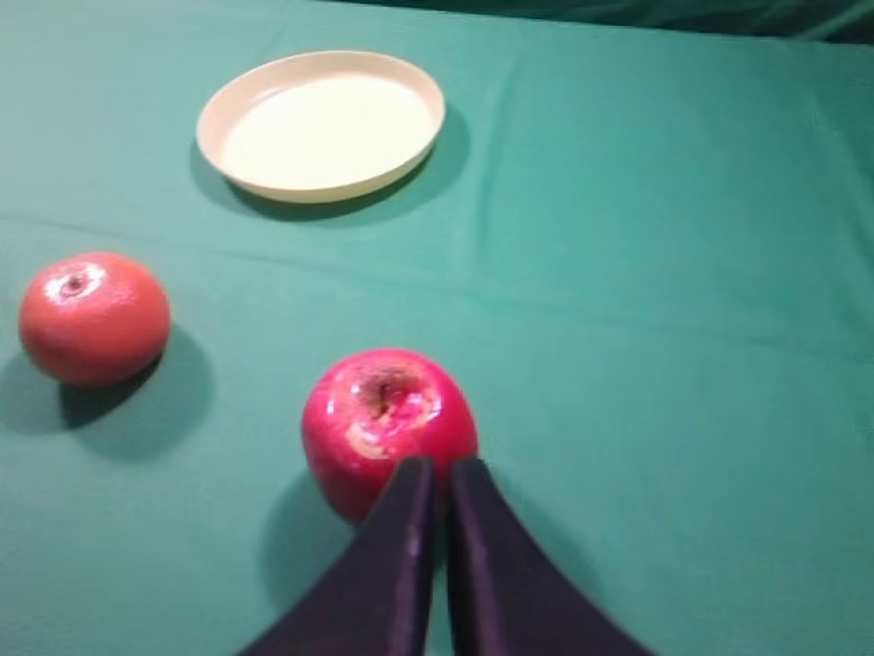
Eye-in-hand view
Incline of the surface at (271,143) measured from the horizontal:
2°
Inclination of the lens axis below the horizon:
50°
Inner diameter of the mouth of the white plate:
182 mm
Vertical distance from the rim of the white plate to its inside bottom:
19 mm
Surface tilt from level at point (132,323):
61°
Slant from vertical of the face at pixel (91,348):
32°
